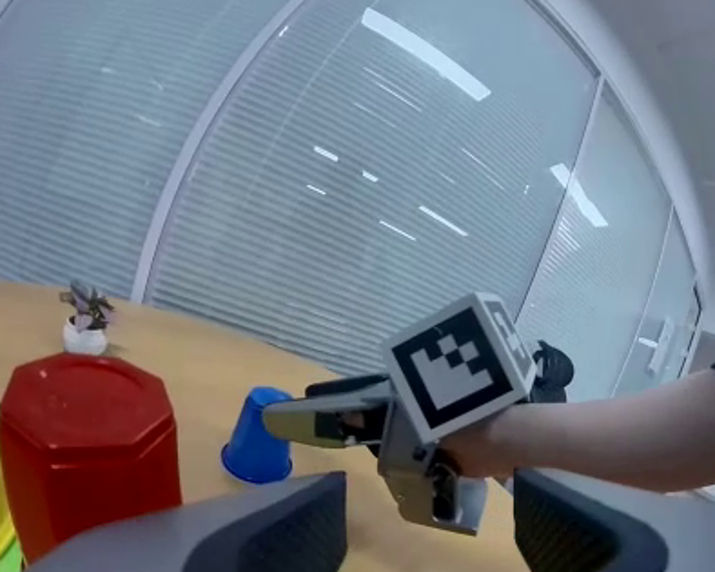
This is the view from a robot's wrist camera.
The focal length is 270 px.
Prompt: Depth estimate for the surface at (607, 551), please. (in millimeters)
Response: ~24 mm

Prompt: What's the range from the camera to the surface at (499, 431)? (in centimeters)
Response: ~13.8 cm

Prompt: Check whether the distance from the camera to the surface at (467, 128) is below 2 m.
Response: yep

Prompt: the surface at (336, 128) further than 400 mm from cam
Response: yep

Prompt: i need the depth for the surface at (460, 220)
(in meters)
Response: ~0.797 m

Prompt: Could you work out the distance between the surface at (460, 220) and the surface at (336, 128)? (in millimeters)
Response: ~430 mm

